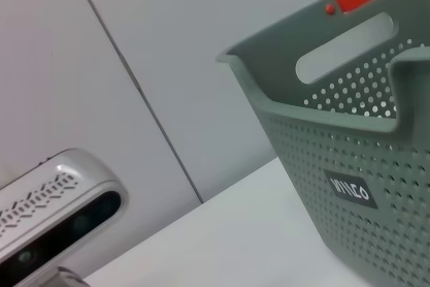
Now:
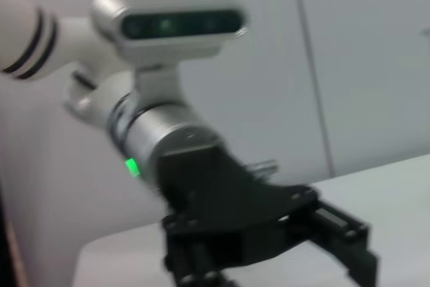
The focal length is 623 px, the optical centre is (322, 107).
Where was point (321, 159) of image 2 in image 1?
[186, 187]
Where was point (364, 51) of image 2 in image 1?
[193, 69]
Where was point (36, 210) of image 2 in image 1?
out of view
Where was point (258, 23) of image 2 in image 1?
[71, 74]
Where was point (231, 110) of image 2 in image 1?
hidden
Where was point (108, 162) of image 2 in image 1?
out of view
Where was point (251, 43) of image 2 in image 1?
[70, 97]
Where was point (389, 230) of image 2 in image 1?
[254, 247]
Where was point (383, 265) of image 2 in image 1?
out of view
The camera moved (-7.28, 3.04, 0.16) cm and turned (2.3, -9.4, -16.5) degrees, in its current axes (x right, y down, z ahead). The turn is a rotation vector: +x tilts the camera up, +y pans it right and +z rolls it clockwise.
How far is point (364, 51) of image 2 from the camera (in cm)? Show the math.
In image 1: (193, 69)
Lens distortion: small
With the camera's turn undone = (193, 69) rotated by (-2.3, 9.4, 16.5) degrees = (308, 74)
Disparity in x = 308 − 364 = -56 px
Pixels from centre = 308 − 322 = -14 px
Depth = (focal length × move right − pixels from centre × move ahead) / disparity = (623 × (-7.28) − (-14) × 0.16) / (-56) = (-4535.44 − (-2.24)) / (-56) = -4533.2 / (-56) = 81.0 cm
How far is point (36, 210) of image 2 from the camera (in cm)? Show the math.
In image 1: out of view, so can't triangulate
Estimated depth ≈ 74.5 cm
